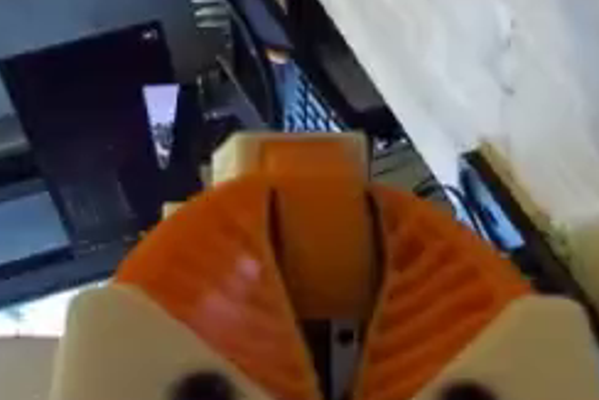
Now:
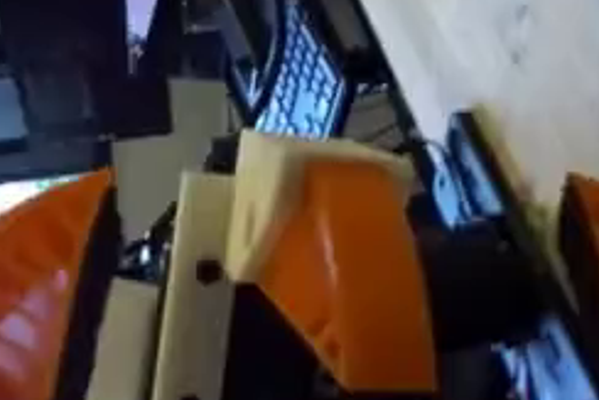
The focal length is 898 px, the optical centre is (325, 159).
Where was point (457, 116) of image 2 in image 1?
[466, 157]
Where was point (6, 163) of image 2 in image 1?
[54, 272]
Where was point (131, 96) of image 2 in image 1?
[164, 191]
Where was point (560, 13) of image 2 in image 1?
[542, 39]
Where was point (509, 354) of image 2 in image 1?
hidden
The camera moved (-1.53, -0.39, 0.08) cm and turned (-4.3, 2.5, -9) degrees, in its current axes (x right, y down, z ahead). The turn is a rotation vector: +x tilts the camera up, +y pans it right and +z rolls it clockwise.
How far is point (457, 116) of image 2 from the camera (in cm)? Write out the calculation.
In image 1: (466, 157)
Lens distortion: small
Without the rotation = (466, 157) rotated by (4.3, -2.5, 9) degrees = (430, 109)
Parallax in x = 430 − 457 = -27 px
Pixels from centre = 430 − 325 = 105 px
Depth = (focal length × move right − pixels from centre × move ahead) ÷ parallax = (898 × (-1.53) − 105 × 0.08) ÷ (-27) = (-1373.94 − 8.4) ÷ (-27) = -1382.34 ÷ (-27) = 51.2 cm
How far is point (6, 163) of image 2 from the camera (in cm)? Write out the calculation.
In image 1: (54, 272)
Lens distortion: small
Without the rotation = (54, 272) rotated by (4.3, -2.5, 9) degrees = (3, 158)
Parallax in y = 158 − 163 = -5 px, too small to triangulate
Depth ≈ 349.9 cm
